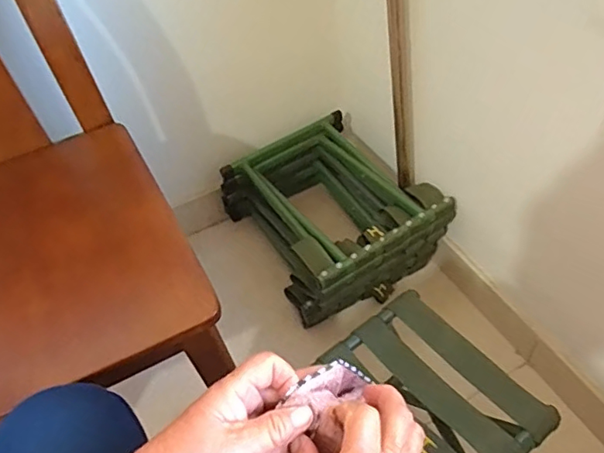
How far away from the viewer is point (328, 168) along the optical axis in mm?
1249

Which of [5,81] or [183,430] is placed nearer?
[183,430]

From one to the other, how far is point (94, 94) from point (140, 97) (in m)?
0.249

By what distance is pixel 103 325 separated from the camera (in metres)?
0.600

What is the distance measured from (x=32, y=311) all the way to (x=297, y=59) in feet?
2.533

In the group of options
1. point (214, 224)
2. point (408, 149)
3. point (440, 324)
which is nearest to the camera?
point (440, 324)

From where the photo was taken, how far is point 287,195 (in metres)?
1.287

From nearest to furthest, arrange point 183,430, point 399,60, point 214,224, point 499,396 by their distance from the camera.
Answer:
point 183,430 → point 499,396 → point 399,60 → point 214,224

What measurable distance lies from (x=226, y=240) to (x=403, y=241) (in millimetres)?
482

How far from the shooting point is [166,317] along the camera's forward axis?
1.926 feet

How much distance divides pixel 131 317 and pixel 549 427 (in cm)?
50.5

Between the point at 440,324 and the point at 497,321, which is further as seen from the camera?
the point at 497,321

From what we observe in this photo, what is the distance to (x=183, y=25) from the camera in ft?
3.443

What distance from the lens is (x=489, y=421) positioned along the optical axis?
62.8cm

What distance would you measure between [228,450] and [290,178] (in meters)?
0.937

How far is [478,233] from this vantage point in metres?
0.993

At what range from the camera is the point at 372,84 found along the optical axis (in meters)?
1.230

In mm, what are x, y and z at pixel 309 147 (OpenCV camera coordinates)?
(18, -176, 1203)

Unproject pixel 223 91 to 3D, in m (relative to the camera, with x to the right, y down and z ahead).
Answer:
(-0.163, -0.281, 1.142)

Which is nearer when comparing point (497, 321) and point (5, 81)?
point (5, 81)

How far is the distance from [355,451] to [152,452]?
0.133m

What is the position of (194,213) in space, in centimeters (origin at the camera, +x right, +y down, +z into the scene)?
(-25.5, -3.0, 129.2)

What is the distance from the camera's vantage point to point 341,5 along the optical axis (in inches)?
44.42
